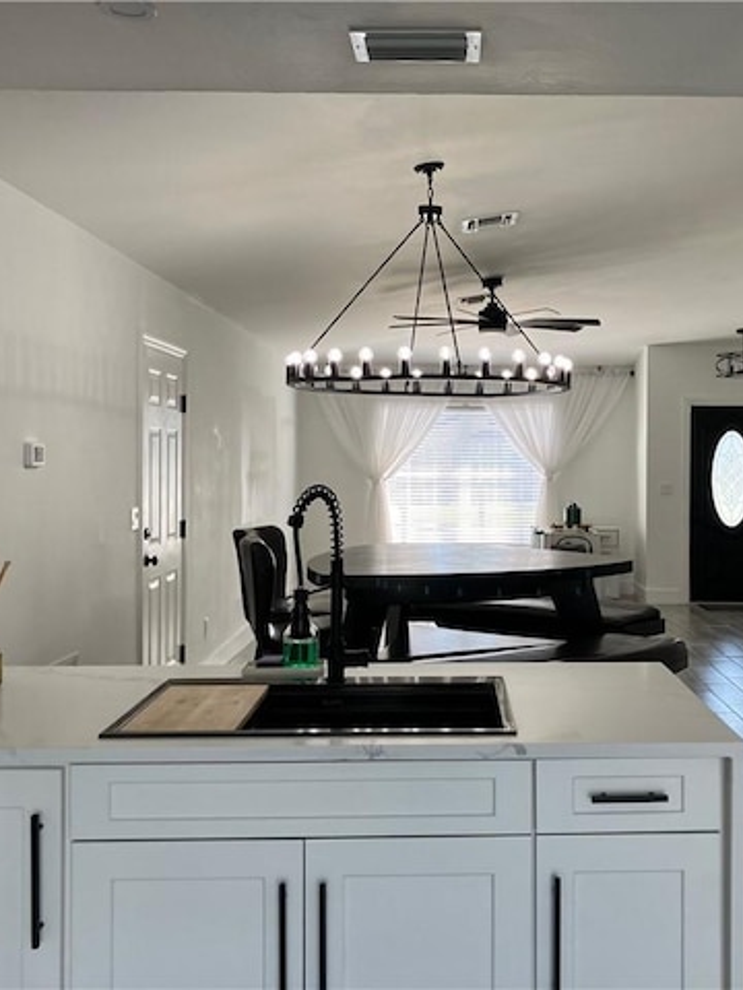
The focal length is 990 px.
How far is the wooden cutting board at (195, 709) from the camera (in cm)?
197.9
